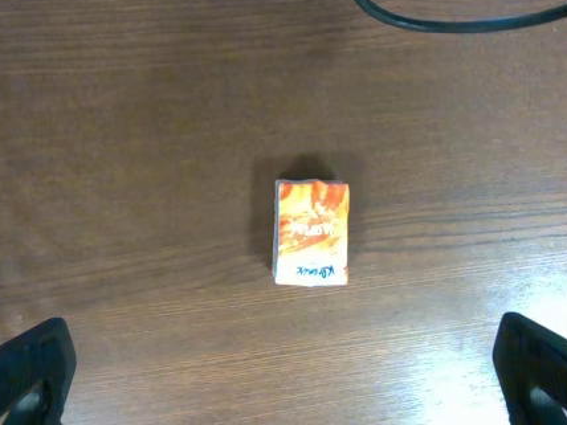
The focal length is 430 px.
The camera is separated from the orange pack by 30.7 cm.
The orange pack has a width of 5.1 cm.
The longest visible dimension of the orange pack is 7.5 cm.
